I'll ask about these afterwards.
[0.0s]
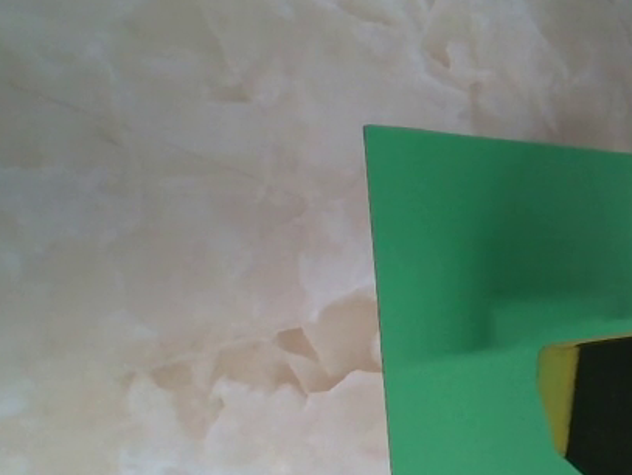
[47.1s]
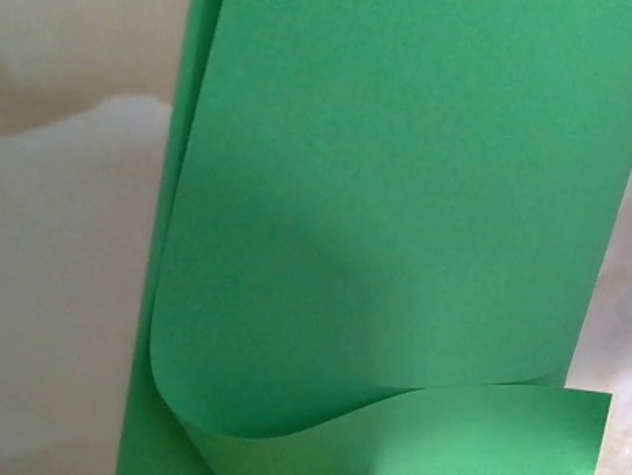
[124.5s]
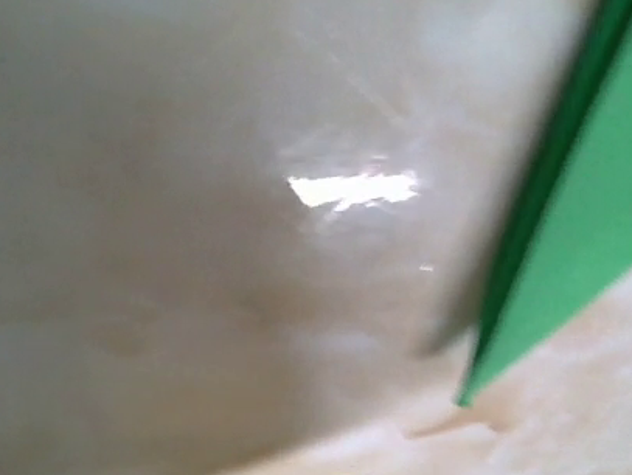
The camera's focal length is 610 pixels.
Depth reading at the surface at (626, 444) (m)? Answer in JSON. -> {"estimate_m": 0.148}
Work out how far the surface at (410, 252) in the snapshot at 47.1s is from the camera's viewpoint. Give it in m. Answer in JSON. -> {"estimate_m": 0.088}
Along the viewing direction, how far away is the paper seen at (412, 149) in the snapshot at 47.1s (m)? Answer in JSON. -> {"estimate_m": 0.084}
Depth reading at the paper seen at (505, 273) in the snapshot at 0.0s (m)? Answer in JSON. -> {"estimate_m": 0.234}
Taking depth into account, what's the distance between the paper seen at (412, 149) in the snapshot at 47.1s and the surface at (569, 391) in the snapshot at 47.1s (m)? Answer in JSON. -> {"estimate_m": 0.069}
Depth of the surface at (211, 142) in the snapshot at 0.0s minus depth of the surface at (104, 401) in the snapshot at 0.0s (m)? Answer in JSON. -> {"estimate_m": 0.022}
